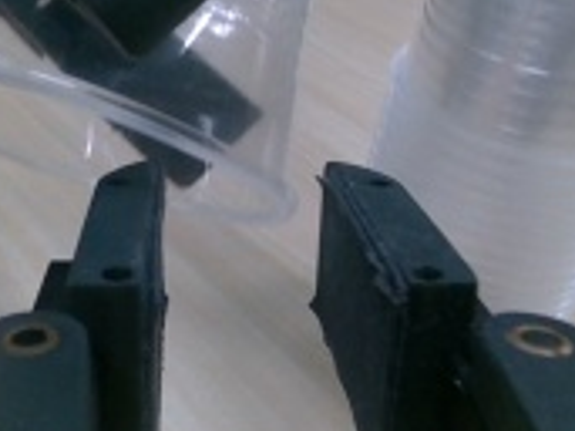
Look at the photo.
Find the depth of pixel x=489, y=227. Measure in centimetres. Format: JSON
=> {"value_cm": 19.7}
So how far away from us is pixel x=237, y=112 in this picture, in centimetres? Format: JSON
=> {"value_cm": 11.6}
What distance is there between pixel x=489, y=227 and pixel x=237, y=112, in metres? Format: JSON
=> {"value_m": 0.102}
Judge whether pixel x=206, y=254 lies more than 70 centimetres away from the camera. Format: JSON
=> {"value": false}
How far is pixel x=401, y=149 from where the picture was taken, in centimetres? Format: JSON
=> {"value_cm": 20.4}
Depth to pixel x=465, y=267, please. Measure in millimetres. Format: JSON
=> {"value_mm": 82}
